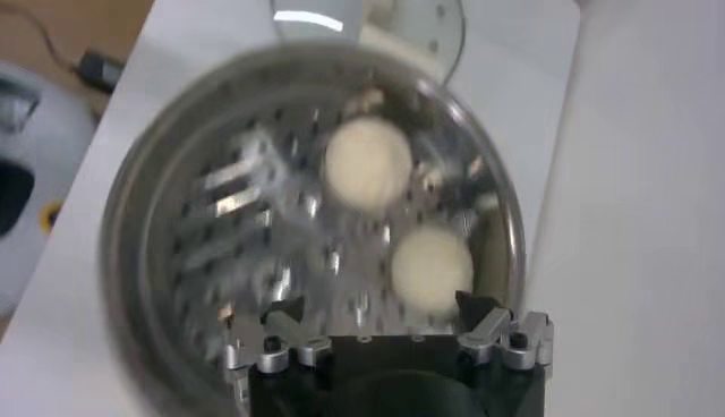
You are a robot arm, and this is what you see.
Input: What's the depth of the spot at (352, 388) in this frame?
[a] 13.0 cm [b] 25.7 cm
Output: [a]
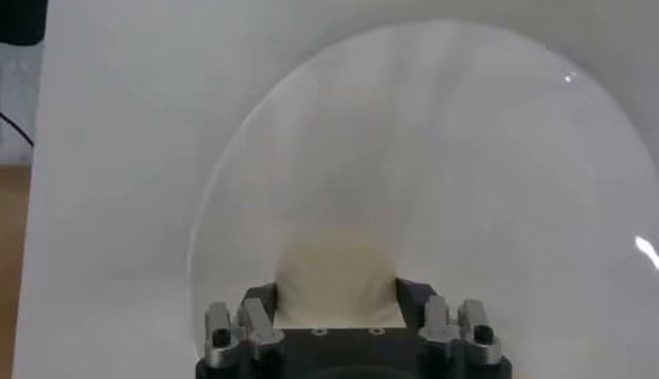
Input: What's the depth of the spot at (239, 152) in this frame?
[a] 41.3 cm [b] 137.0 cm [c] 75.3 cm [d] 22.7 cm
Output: [d]
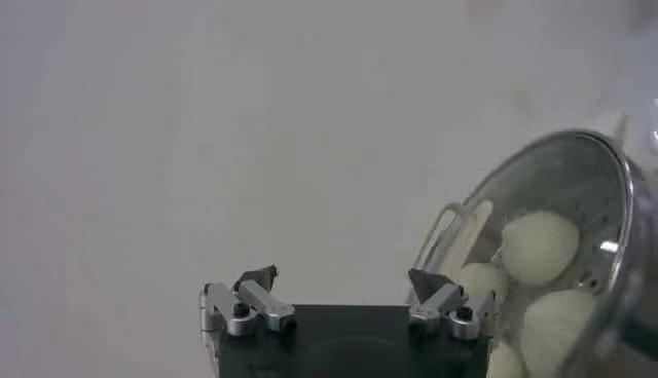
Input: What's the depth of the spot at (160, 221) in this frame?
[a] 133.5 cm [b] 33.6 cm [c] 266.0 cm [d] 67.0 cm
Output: [d]
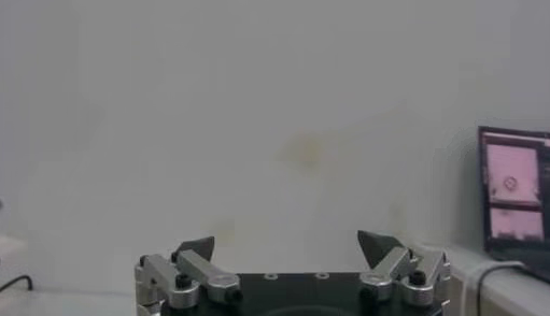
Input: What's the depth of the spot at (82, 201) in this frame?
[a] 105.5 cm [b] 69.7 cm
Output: [b]
